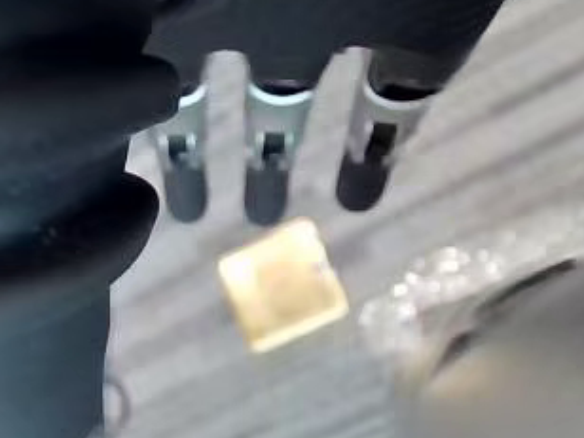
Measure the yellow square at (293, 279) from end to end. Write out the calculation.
True size ≈ 11.4 cm
Opposite edges: (231, 308), (328, 264)
Size in the image = √((328 - 231)² + (308 - 264)²) = 107 px
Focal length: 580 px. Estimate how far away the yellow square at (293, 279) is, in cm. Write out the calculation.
Distance = focal length × true size / size in the image = 580 × 11.4 / 107 = 61.8 cm
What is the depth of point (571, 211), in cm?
54.3
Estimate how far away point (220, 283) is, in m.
0.627
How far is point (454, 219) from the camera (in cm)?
57.1
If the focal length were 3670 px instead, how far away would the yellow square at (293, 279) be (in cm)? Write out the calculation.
Distance = focal length × true size / size in the image = 3670 × 11.4 / 107 = 391.0 cm
